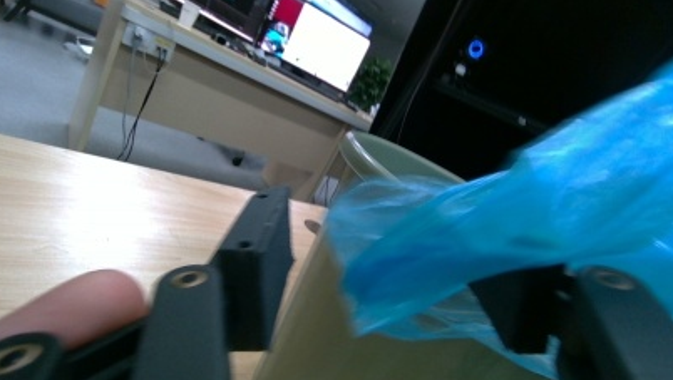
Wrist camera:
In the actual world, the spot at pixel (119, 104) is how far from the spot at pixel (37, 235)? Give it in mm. 1376 mm.
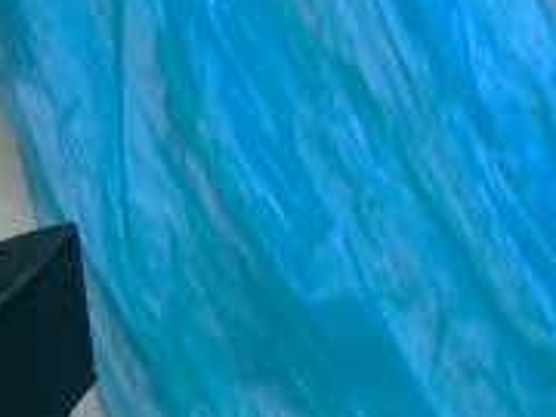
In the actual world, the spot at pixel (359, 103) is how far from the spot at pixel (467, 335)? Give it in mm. 66 mm.
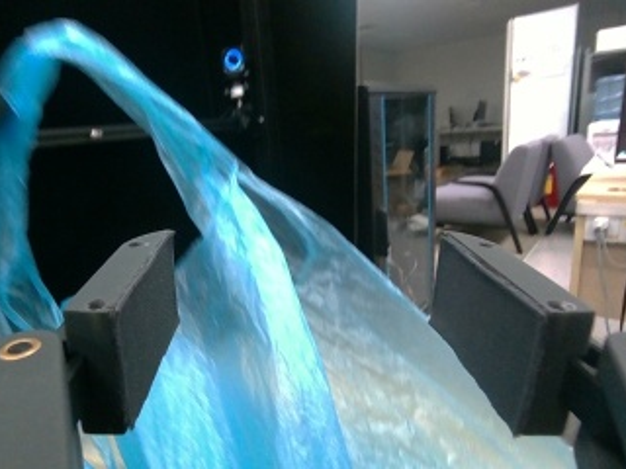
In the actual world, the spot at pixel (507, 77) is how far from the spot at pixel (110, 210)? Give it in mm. 4779 mm.
